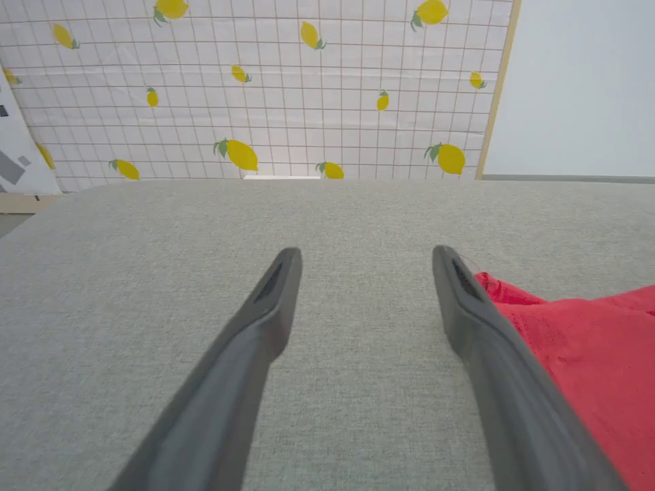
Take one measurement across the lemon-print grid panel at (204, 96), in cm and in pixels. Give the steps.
True size ~ 125.1 cm
Edge pixels: (16, 96), (492, 96)
Apparent size = 492 - 16 = 476 px
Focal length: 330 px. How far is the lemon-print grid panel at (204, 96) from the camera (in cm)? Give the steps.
Depth = focal length * true size / apparent size = 330 * 125.1 / 476 = 86.7 cm
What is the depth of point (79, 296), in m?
0.253
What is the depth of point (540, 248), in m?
0.303
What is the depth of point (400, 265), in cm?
27.9
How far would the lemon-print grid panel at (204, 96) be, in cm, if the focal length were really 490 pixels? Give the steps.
Depth = focal length * true size / apparent size = 490 * 125.1 / 476 = 128.8 cm
